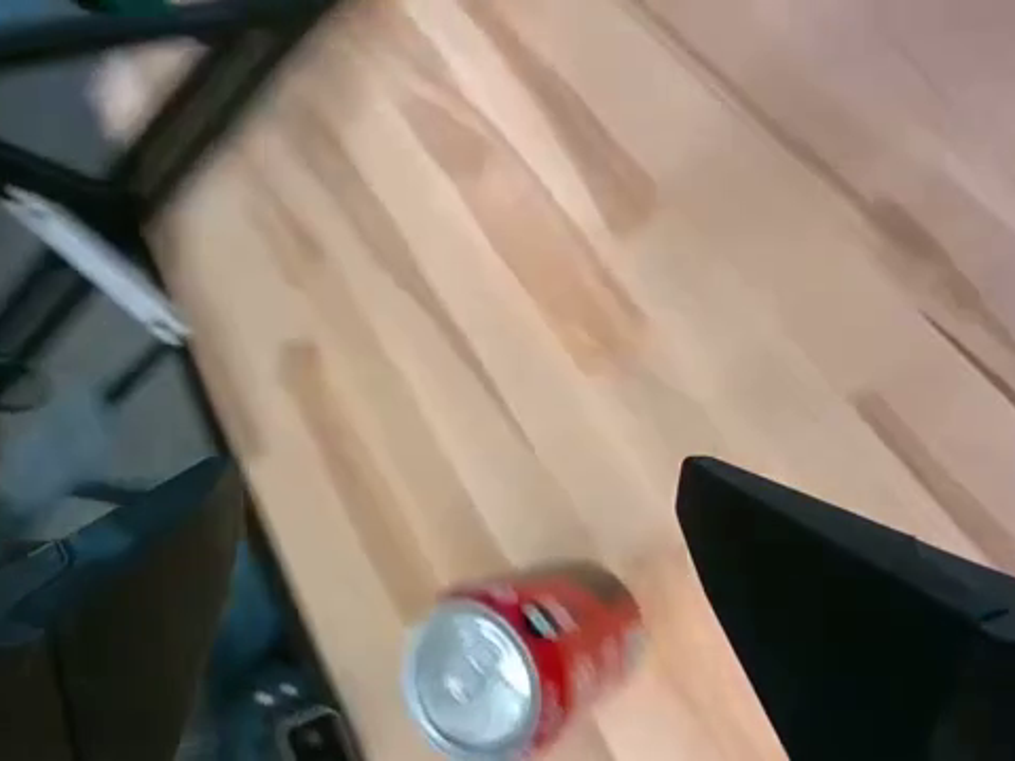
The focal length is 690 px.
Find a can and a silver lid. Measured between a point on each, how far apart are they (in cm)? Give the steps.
Can: pixel (527, 643), depth ≈ 23.4 cm
Silver lid: pixel (470, 679), depth ≈ 23.7 cm
Gap across the image ≈ 2.4 cm
Depth gap = 23.7 - 23.4 = 0.3 cm
Total distance = √(gap across the image² + depth gap²) = √(2.4² + 0.3²) = 2.4 cm
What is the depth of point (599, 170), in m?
0.37
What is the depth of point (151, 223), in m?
0.58
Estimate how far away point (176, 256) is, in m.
0.55
